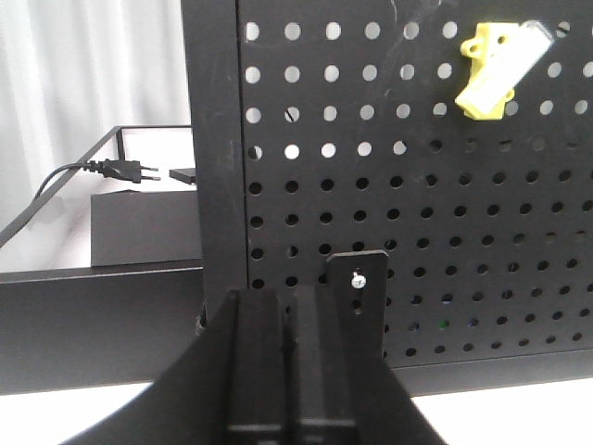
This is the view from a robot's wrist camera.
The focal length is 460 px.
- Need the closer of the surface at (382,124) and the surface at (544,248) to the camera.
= surface at (382,124)
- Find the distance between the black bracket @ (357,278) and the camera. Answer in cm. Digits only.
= 21.9
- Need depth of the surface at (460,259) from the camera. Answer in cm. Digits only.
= 22.6
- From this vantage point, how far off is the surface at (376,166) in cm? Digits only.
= 20.3
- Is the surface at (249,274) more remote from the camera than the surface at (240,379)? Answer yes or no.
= yes
